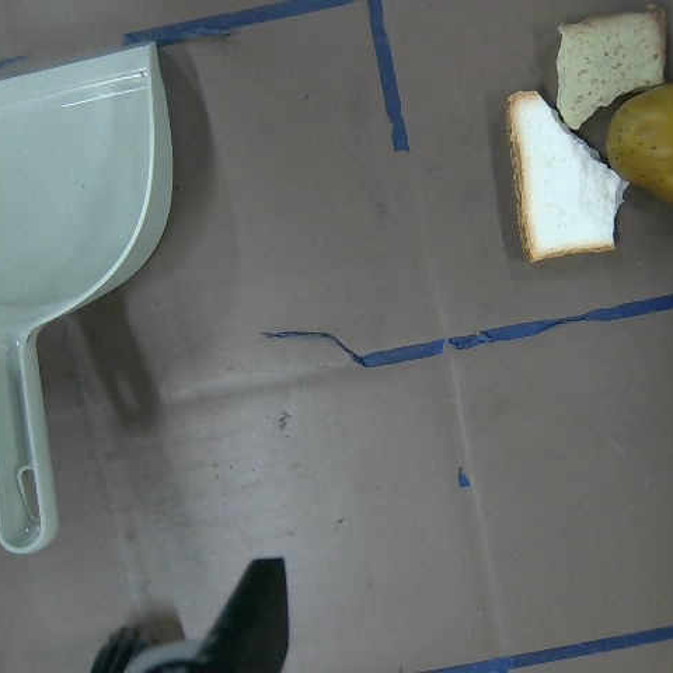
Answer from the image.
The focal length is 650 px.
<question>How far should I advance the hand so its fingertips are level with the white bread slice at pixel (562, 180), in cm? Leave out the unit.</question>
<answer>28.0</answer>
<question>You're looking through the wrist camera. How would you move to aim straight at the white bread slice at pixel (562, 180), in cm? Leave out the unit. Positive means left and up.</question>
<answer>(-7.1, 12.9)</answer>
